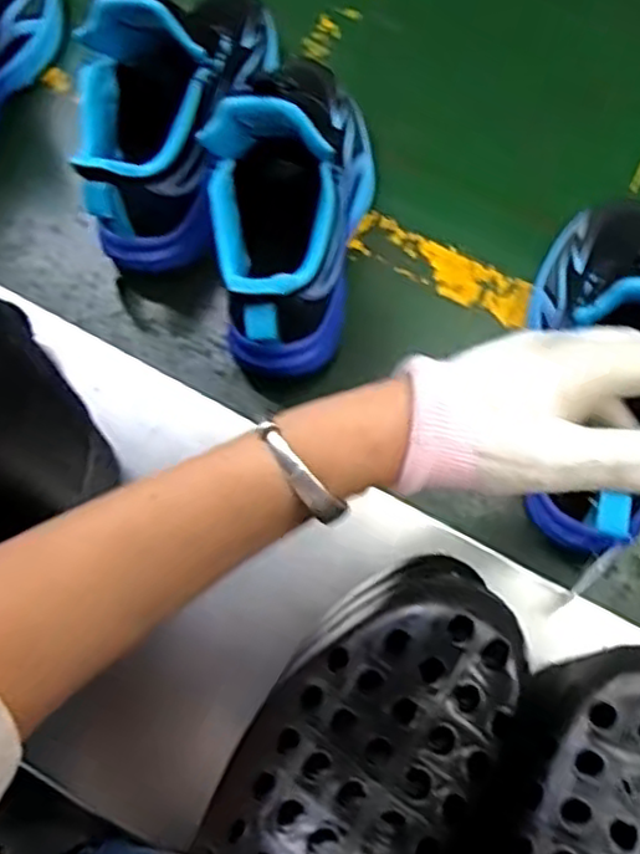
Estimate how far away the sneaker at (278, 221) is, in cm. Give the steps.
Edges: (277, 67), (318, 374)
True span across the line of sight ≈ 20.5 cm
Span in pixels = √((318 − 277)² + (374 − 67)²) = 310 px
Focal length ≈ 780 px
Distance = focal length × true span / span in pixels = 780 × 20.5 / 310 = 51.6 cm
